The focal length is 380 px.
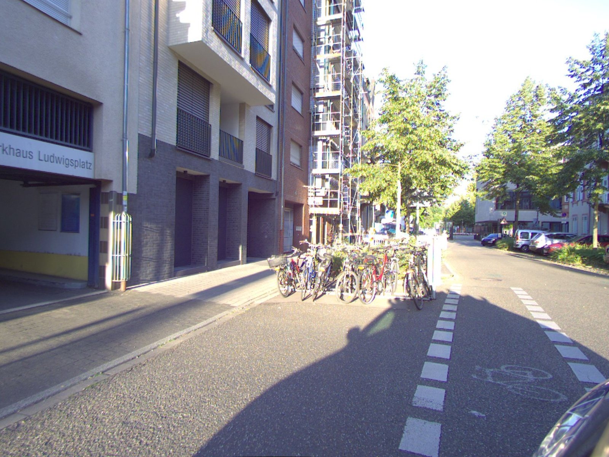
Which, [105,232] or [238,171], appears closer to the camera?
[105,232]

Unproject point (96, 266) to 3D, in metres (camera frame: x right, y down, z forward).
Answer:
(-4.46, 0.79, 7.78)

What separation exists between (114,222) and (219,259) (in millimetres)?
5785

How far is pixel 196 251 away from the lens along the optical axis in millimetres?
11597

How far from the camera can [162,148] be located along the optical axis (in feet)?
30.1

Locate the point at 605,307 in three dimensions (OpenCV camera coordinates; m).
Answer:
(5.55, 1.41, 7.48)

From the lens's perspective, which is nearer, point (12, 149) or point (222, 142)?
point (12, 149)

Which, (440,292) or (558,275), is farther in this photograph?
(558,275)

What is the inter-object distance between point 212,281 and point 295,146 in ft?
38.9

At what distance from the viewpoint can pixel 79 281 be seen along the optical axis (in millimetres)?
7871

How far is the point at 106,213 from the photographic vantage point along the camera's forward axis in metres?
7.71

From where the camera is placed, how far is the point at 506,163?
111 ft

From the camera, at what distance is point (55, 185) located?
8457 mm

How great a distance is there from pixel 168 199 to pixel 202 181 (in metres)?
2.19

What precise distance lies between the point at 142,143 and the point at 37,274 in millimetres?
3827

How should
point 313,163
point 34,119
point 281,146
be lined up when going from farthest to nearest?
point 313,163, point 281,146, point 34,119

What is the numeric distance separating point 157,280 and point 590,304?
9.15 m

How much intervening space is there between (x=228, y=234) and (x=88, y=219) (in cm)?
603

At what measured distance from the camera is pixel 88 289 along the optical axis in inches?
300

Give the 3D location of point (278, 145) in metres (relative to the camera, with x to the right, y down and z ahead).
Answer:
(-1.21, -3.58, 16.83)

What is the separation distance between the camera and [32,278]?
7.99 metres

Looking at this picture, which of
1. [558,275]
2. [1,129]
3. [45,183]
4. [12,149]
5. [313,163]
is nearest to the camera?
[12,149]

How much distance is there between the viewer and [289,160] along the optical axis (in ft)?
60.6
